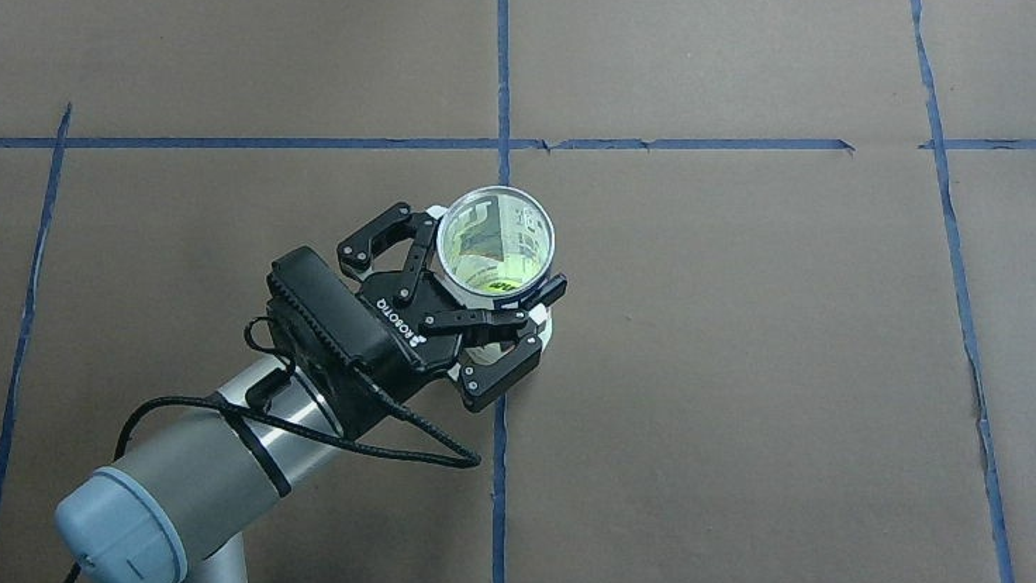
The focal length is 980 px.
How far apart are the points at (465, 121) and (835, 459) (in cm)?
43.4
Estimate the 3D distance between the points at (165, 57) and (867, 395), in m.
0.703
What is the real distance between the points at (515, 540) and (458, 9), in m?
0.495
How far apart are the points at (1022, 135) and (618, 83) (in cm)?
37.2
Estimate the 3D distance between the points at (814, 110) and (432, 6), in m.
0.374
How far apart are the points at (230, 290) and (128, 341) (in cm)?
9.2
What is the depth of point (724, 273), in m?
0.855
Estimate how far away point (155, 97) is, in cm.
90.7
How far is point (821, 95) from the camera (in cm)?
92.4
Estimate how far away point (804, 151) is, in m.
0.896
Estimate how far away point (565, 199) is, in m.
0.881
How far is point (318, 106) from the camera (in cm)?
90.9
